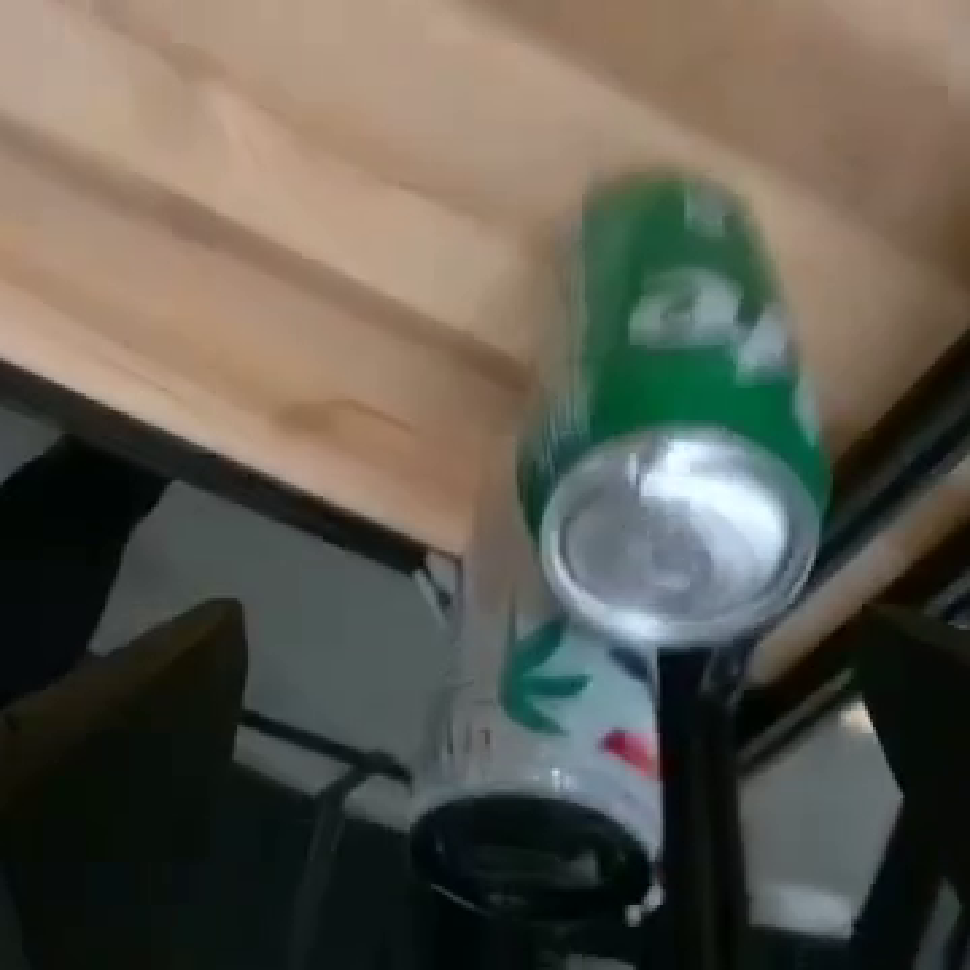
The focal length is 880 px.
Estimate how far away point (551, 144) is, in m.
0.246
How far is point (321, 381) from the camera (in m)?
0.310
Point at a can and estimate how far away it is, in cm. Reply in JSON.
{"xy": [669, 456], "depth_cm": 16.4}
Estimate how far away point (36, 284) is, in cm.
29.9
